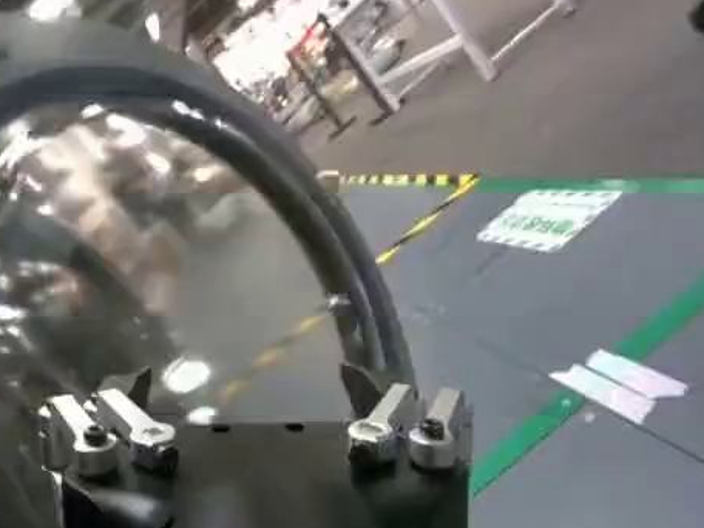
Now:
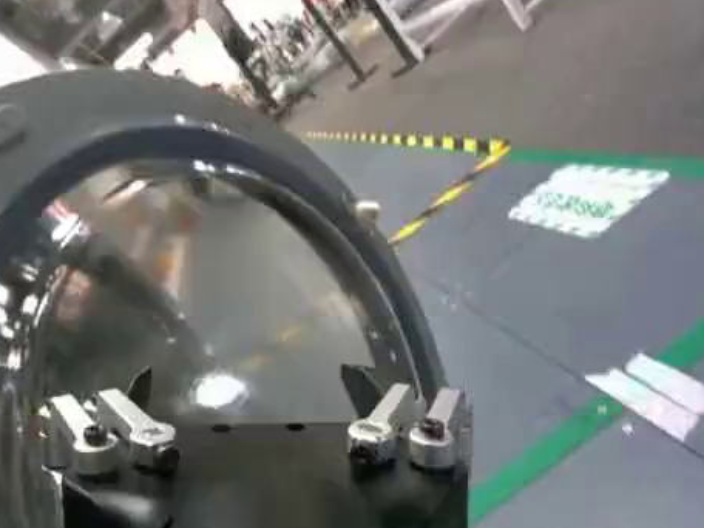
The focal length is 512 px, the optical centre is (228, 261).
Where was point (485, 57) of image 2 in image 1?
[456, 105]
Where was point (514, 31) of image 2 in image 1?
[481, 82]
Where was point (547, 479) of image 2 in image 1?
[516, 471]
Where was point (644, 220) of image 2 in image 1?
[600, 234]
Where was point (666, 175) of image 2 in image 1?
[618, 194]
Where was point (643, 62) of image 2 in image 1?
[595, 101]
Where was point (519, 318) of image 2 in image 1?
[488, 328]
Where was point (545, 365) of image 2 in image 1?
[513, 367]
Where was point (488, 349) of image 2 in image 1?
[459, 357]
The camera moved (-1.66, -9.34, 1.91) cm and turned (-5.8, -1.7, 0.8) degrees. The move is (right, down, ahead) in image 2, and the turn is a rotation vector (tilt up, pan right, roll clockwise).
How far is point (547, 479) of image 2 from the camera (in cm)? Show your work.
In image 1: (516, 471)
Lens distortion: small
Corrected for the turn = (516, 471) rotated by (5.8, 1.7, -0.8) degrees = (528, 412)
Parallax in y = 412 − 479 = -67 px
Pixels from centre = 412 − 261 = 151 px
Depth = (focal length × move down − pixels from centre × move ahead) ÷ parallax = (512 × (-9.34) − 151 × 1.91) ÷ (-67) = (-4782.08 − 288.41) ÷ (-67) = -5070.49 ÷ (-67) = 75.7 cm
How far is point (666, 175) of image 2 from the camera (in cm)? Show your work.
In image 1: (618, 194)
Lens distortion: small
Corrected for the turn = (618, 194) rotated by (5.8, 1.7, -0.8) degrees = (649, 132)
Parallax in y = 132 − 175 = -43 px
Pixels from centre = 132 − 261 = -129 px
Depth = (focal length × move down − pixels from centre × move ahead) ÷ parallax = (512 × (-9.34) − (-129) × 1.91) ÷ (-43) = (-4782.08 − (-246.39)) ÷ (-43) = -4535.69 ÷ (-43) = 105.5 cm
